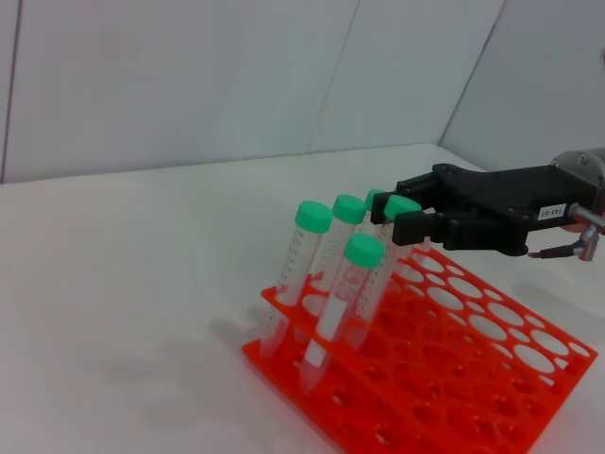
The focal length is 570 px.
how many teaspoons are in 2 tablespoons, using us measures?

there are 6 teaspoons in 2 tablespoons.

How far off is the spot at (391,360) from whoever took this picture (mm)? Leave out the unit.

344

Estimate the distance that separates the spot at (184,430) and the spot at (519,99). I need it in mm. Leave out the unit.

831

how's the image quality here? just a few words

bright but a bit soft

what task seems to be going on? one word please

racking

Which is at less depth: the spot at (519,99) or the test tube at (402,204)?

test tube at (402,204)

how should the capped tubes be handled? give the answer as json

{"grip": "gentle but firm, near the cap", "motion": "lift straight up out of the hole", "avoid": "squeezing hard or knocking the neighbouring tubes"}

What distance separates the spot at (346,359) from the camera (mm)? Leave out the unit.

331

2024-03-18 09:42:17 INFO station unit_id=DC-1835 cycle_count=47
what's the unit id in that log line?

the unit id is DC-1835.

